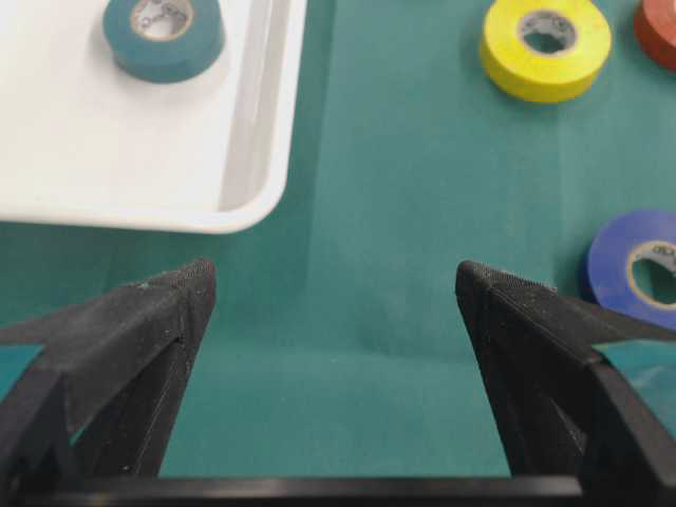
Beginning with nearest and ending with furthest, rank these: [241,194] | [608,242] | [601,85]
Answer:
[608,242]
[241,194]
[601,85]

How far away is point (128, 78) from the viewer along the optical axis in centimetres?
40.5

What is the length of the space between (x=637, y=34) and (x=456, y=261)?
0.194m

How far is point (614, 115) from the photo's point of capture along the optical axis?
394 millimetres

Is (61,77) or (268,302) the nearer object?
(268,302)

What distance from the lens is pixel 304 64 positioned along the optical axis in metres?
0.412

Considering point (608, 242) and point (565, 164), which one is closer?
point (608, 242)

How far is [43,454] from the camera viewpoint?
3.43 inches

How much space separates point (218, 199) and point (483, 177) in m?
0.149

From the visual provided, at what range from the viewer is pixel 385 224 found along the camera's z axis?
369 millimetres

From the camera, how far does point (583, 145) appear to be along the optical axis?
0.387 metres

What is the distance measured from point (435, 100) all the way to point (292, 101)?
96 millimetres

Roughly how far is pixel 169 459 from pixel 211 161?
164 mm

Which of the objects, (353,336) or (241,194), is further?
(241,194)

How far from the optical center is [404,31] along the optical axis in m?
0.421

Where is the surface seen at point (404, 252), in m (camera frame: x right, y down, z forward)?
(0.041, 0.002, 0.362)

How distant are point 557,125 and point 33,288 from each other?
30.8 centimetres

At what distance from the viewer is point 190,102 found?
399 millimetres

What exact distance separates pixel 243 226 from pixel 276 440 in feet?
0.346

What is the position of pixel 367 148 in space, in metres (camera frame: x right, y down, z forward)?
(0.023, -0.058, 0.388)

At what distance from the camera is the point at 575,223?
0.367 meters

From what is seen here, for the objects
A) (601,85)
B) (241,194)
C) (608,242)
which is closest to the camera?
(608,242)

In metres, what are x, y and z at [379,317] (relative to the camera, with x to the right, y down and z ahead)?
(0.027, 0.036, 0.348)
